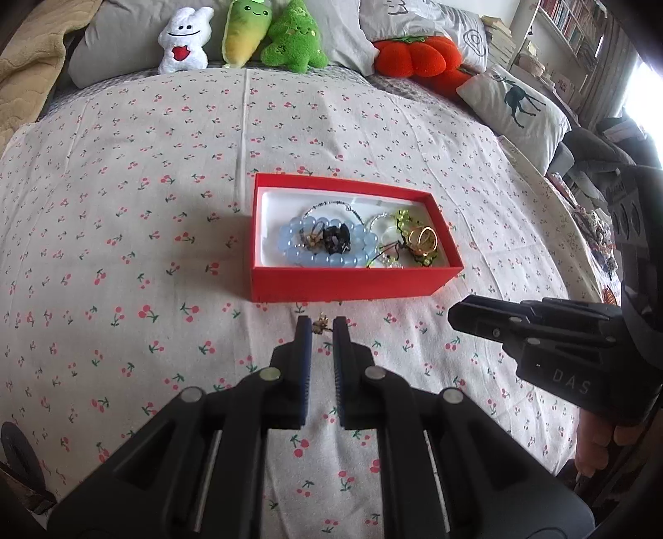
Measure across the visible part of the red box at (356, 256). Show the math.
True size ≈ 10.7 cm
Edge pixels: (356, 299), (357, 180)
Apparent size = √((357 − 356)² + (299 − 180)²) = 119 px
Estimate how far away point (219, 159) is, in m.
0.265
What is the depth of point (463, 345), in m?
0.215
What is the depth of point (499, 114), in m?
0.555
